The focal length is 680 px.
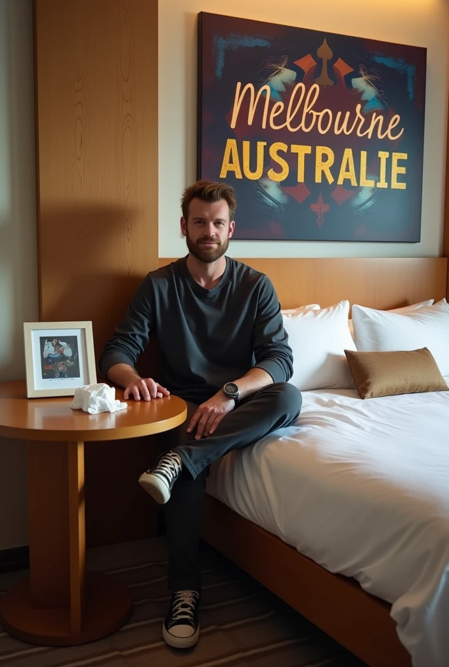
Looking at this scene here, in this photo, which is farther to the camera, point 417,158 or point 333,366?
point 417,158

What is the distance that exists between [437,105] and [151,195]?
69.5 inches

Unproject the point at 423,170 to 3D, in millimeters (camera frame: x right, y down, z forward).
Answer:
(1017, -831, 3493)

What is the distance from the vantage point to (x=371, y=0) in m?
3.23

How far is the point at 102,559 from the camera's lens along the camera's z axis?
2.45m

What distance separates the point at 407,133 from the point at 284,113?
72 cm

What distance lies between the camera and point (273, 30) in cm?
299

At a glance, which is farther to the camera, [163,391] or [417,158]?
[417,158]

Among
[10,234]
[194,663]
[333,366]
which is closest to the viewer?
[194,663]

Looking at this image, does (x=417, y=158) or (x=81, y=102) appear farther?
(x=417, y=158)

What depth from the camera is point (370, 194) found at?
3.32 metres

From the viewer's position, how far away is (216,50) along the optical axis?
113 inches

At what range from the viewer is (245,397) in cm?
225

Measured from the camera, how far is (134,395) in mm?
2074

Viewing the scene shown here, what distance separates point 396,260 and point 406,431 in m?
1.48

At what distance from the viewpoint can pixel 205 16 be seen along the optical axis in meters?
2.83

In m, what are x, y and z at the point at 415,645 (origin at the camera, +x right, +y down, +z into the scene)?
(0.39, 0.64, 1.40)

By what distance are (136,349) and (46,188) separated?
64 centimetres

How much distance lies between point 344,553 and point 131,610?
0.77 meters

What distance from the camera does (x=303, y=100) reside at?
3098mm

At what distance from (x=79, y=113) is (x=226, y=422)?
1200mm

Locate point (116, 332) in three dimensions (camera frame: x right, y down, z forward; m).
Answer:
(-0.38, 0.00, 2.41)

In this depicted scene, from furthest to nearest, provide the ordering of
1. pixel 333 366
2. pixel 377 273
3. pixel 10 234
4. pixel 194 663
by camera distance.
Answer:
pixel 377 273
pixel 333 366
pixel 10 234
pixel 194 663
